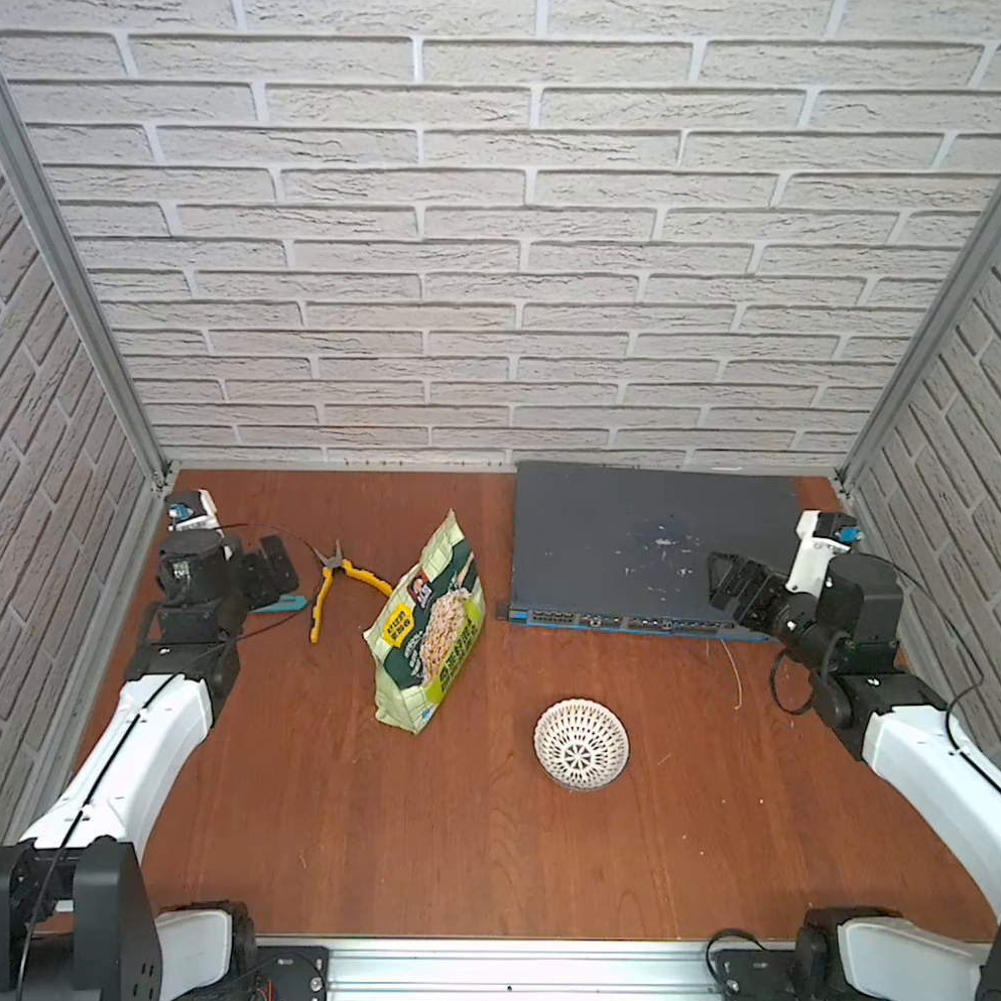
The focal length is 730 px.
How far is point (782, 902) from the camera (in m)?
0.818
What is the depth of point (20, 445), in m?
0.896
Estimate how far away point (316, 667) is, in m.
0.995
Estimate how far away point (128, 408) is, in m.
1.142
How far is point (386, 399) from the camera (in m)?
1.165
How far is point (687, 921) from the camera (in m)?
0.800
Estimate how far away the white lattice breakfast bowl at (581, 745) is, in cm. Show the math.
Endpoints: (548, 712), (614, 778)
True size: about 10.9 cm
Size in the image = sqrt((614 - 548)^2 + (778 - 712)^2) = 93 px
Depth = focal length * true size / size in the image = 730 * 10.9 / 93 = 85.6 cm
